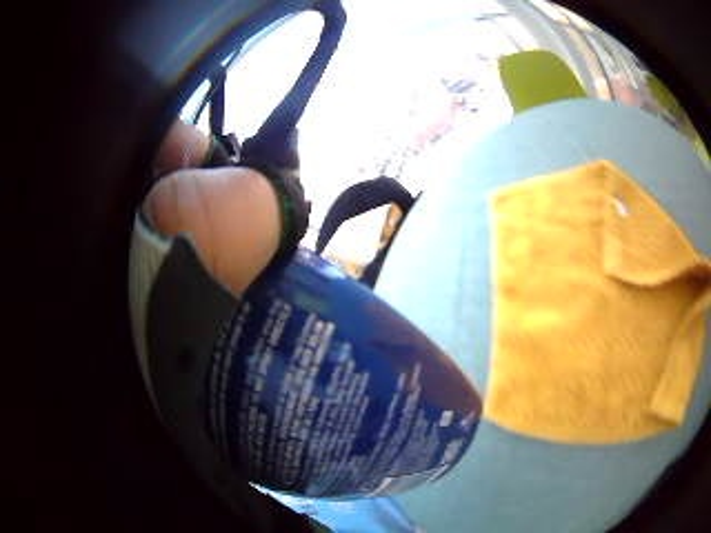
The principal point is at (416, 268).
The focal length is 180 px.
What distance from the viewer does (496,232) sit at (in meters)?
0.21

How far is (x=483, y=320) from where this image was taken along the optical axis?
18.4cm

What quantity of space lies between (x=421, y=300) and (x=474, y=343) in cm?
12.4

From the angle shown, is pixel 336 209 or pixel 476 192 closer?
pixel 476 192

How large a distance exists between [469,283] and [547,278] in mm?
94

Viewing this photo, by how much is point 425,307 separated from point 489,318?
0.378ft

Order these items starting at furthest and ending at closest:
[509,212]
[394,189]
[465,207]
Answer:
1. [394,189]
2. [465,207]
3. [509,212]

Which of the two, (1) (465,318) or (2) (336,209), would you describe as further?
(2) (336,209)

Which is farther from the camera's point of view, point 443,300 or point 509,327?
point 443,300

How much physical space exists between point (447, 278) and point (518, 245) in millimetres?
108

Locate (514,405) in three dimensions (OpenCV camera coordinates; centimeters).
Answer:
(8.9, 12.4, 11.9)

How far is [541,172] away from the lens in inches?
7.17

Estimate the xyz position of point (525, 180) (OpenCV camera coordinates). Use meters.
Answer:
(0.145, -0.117, 0.197)

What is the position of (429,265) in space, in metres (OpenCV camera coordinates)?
(0.022, -0.006, 0.301)

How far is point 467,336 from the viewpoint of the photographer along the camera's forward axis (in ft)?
0.63

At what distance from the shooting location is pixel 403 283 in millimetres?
356

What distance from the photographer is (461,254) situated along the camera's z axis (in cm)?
24.8

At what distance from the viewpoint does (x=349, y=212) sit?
837 millimetres

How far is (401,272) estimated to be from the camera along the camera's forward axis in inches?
14.92

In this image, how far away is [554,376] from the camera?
4.16 inches

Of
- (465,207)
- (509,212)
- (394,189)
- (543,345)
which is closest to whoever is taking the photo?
(543,345)

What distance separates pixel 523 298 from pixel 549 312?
3.1 cm

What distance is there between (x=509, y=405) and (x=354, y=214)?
0.92 meters
